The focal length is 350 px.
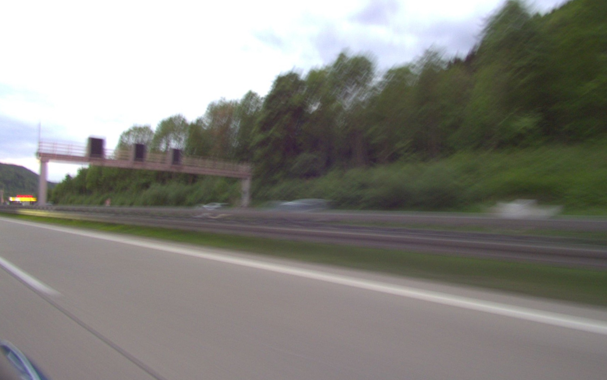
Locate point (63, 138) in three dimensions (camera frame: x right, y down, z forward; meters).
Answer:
(-22.80, -4.71, 34.32)

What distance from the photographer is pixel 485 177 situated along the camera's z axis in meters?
33.3

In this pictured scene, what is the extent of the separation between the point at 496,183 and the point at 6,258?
33.1m

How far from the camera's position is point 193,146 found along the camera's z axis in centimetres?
7077

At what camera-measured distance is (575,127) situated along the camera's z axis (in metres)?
40.0

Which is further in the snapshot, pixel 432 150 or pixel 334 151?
pixel 334 151

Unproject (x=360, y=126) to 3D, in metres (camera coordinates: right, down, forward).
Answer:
(7.70, -8.38, 47.91)

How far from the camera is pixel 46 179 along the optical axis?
109 feet

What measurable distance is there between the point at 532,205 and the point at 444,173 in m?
8.70

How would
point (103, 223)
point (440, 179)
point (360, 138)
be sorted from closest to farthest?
point (103, 223)
point (440, 179)
point (360, 138)

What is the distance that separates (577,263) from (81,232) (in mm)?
18910

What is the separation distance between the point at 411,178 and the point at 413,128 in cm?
1458

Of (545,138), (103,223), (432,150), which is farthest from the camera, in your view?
(432,150)

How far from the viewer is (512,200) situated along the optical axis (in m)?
29.6

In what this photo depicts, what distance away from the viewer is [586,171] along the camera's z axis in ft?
88.1

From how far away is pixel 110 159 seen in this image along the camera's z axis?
1463 inches

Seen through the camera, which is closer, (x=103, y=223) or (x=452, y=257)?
(x=452, y=257)

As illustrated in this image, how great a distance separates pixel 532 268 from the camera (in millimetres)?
6107

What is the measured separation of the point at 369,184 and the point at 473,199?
11.8 m

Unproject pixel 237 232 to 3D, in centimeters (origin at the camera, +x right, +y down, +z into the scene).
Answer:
(-198, 126, 1081)

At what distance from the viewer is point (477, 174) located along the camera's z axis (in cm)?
3358

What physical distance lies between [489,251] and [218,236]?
870 cm

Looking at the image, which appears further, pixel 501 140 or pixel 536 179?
pixel 501 140
